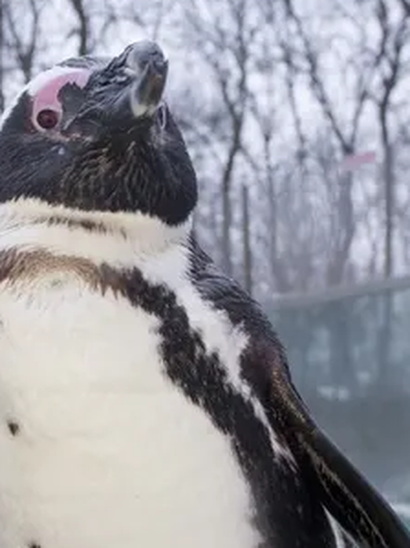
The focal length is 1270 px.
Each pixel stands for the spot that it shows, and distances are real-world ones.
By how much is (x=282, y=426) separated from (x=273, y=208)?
6.70 m

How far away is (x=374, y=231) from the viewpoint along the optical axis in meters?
7.20

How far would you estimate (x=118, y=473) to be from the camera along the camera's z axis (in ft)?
3.78

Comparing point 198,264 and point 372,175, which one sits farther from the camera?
point 372,175

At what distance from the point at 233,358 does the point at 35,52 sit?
12.3m

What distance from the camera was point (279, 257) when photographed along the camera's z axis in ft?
25.9

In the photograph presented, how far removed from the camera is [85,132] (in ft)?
3.95

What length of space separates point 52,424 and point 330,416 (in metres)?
6.39

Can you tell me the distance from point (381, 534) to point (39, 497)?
1.18ft

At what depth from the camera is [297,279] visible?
7.79 metres

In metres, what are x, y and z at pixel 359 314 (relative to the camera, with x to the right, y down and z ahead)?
(0.91, 0.24, 7.49)

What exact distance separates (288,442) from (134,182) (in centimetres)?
32

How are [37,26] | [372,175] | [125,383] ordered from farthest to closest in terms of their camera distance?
[37,26] → [372,175] → [125,383]

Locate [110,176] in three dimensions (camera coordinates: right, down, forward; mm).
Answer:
(-89, -91, 1189)

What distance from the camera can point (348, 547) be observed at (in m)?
1.43

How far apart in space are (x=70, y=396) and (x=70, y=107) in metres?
0.29

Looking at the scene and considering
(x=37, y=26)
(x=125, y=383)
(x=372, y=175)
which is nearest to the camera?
(x=125, y=383)

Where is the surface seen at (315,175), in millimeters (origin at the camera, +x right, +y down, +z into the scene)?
(674, -603, 7747)

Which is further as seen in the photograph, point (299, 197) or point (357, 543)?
point (299, 197)

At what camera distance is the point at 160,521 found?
1.16 metres

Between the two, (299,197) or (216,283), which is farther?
(299,197)

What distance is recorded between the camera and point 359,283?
743cm

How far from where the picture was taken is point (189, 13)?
1488 centimetres
